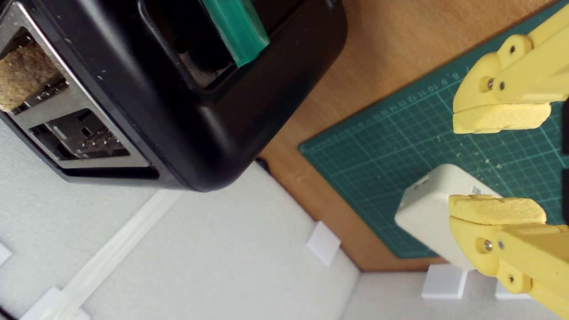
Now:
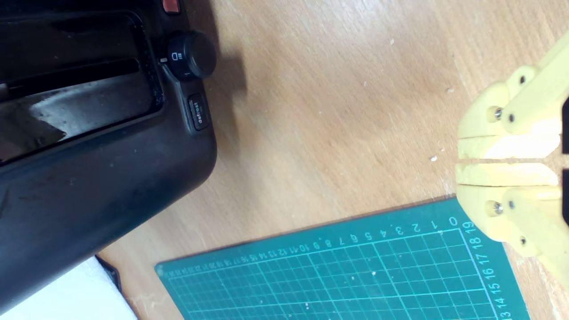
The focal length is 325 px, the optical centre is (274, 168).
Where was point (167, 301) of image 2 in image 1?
[311, 172]
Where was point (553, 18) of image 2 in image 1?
out of view
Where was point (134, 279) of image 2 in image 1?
[281, 163]
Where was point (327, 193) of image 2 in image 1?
[451, 30]
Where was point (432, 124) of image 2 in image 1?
out of view
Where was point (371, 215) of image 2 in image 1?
[494, 37]
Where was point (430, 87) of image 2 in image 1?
out of view
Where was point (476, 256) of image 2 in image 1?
out of view
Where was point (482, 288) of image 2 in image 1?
out of view
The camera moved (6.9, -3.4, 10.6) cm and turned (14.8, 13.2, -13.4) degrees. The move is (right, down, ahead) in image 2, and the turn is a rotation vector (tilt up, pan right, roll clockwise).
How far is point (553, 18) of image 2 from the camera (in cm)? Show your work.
Same point in image 1: out of view, so can't triangulate
Estimated depth ≈ 18.4 cm
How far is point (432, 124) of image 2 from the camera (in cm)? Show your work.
Same point in image 1: out of view, so can't triangulate
Estimated depth ≈ 23.8 cm
